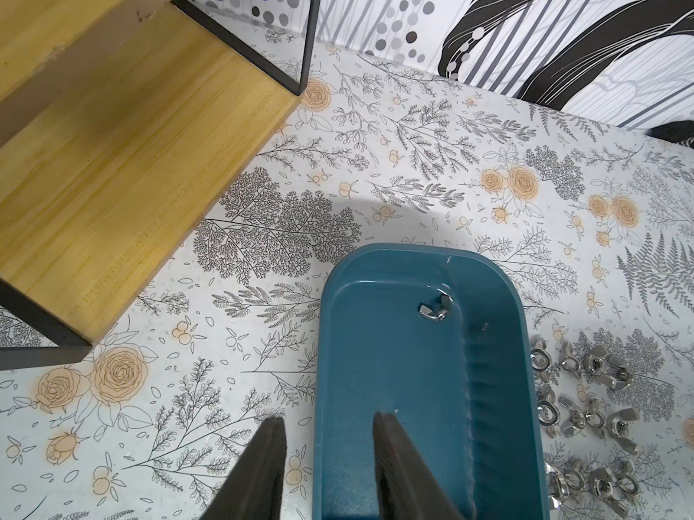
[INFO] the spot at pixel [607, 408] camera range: 323mm
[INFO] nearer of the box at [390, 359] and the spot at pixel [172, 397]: the spot at pixel [172, 397]
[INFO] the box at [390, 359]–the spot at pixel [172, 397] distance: 183mm
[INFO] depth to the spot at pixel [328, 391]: 246mm
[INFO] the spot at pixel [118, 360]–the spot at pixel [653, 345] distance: 539mm
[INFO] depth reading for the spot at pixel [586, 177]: 386mm
